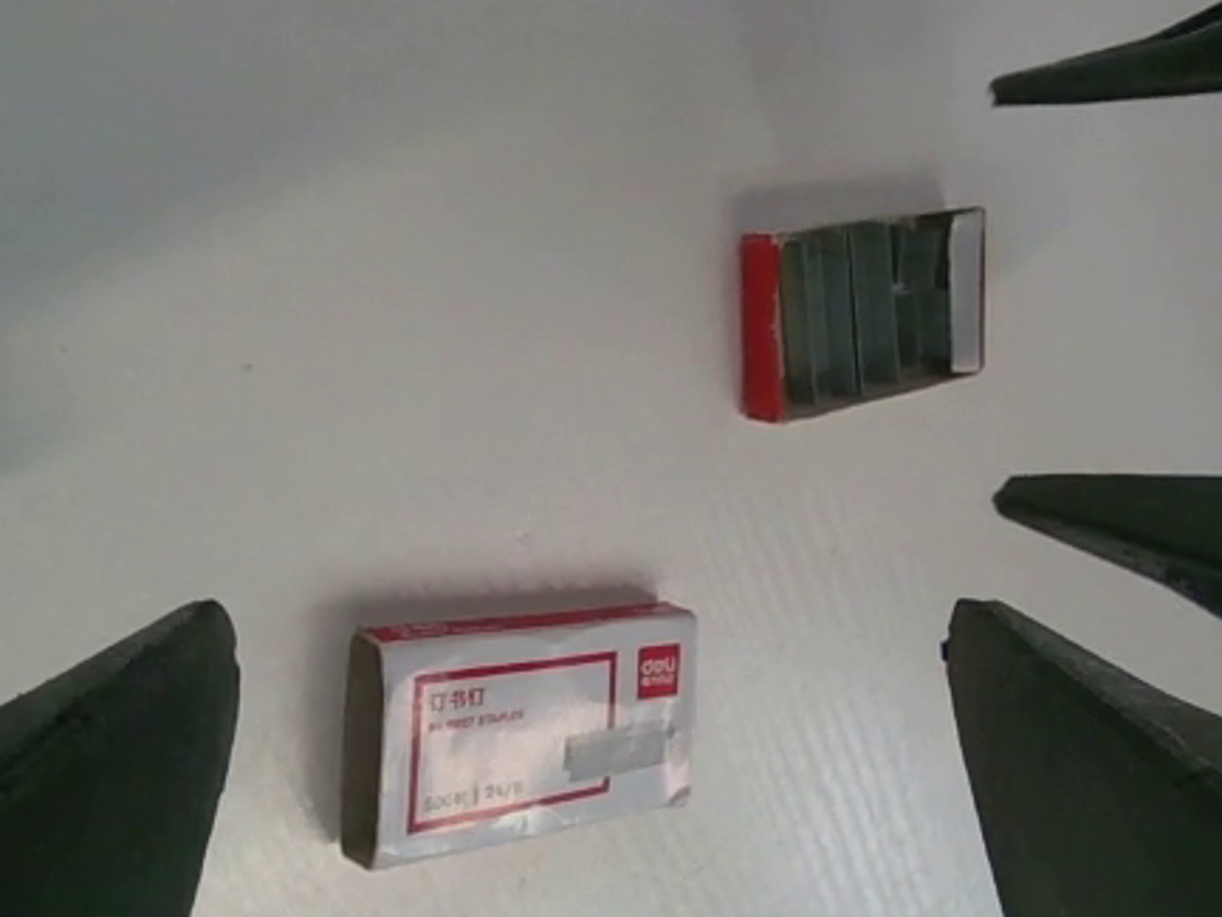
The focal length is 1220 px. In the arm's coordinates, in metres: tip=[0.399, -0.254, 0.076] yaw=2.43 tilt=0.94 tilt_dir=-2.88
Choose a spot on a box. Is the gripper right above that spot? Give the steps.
Box: pixel (520, 715)
Spot straight below the gripper: (353, 546)
Gap right in the picture: about 0.025 m
Gap up in the picture: about -0.031 m
Picture right, in the arm's axes = (cos(yaw), sin(yaw)) = (cos(2.43), sin(2.43)) = (-0.757, 0.653)
Picture up, in the arm's axes = (-sin(yaw), cos(yaw)) = (-0.653, -0.757)
Move = gap right * picture right + gap up * picture up = 0.025 * (-0.757, 0.653) + (-0.031) * (-0.653, -0.757) = (0.001, 0.040) m
New position = tip + move = (0.399, -0.254) + (0.001, 0.040) = (0.400, -0.214) m
Length of the move = sqrt(0.001^2 + 0.040^2) = 0.040 m
Lined up (within 0.02 m)? 0.040 >= 0.02, so no
